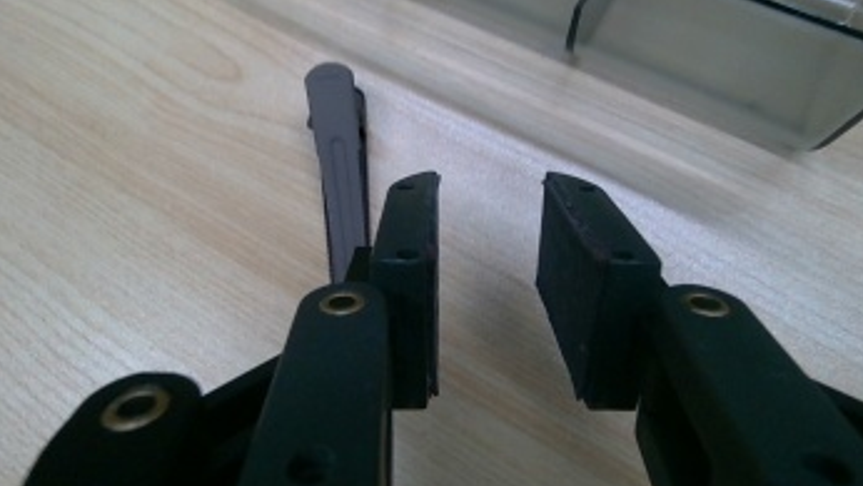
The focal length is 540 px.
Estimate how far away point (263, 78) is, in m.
0.151
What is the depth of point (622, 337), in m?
0.075
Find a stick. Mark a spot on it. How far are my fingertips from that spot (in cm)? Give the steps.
Where the fingertips would meet: at (488, 230), depth: about 11.2 cm
Stick: at (337, 158), depth: about 13.1 cm
Forward = object depth - fingertip depth = 13.1 - 11.2 = 1.9 cm
Right of the fingertips: about -3.5 cm
Down from the fingertips: about -1.6 cm
Distance = sqrt(forward^2 + right^2 + down^2) = sqrt(1.9^2 + (-3.5)^2 + (-1.6)^2) = 4.3 cm
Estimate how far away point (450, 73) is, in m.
0.148
